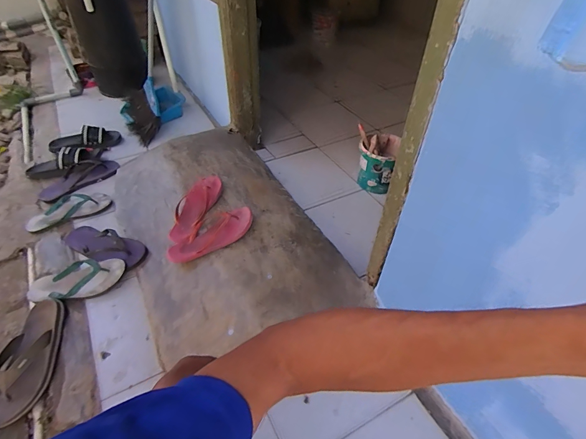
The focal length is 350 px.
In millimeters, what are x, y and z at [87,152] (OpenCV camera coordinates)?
(-779, -256, 1332)

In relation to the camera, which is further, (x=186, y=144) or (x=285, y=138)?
(x=285, y=138)

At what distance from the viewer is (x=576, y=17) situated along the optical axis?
298 mm

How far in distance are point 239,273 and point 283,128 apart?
90.3cm

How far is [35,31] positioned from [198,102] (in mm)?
1344

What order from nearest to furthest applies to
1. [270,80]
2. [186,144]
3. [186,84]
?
[186,144], [186,84], [270,80]

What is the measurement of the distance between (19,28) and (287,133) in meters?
1.803

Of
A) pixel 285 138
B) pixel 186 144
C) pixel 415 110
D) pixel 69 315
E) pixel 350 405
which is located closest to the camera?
pixel 415 110

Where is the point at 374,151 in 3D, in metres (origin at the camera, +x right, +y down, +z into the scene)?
(0.275, -0.230, 1.189)

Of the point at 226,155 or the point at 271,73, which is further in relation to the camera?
the point at 271,73

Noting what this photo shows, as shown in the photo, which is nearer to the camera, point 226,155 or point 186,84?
point 226,155

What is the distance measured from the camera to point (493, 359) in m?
0.221

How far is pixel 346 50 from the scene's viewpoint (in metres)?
2.203

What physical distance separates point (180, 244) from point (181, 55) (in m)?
1.153

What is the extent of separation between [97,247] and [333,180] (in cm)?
82.9

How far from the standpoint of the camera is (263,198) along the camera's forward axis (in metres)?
1.086

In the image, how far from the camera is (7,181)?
1.402 meters

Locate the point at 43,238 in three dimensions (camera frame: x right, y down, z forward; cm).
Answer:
(-78.4, 6.0, 110.5)

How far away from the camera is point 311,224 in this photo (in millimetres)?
1012

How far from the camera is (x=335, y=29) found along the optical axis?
2.260 metres

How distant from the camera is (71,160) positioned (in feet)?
4.298

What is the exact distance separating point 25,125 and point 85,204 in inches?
32.67

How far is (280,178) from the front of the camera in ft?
4.366
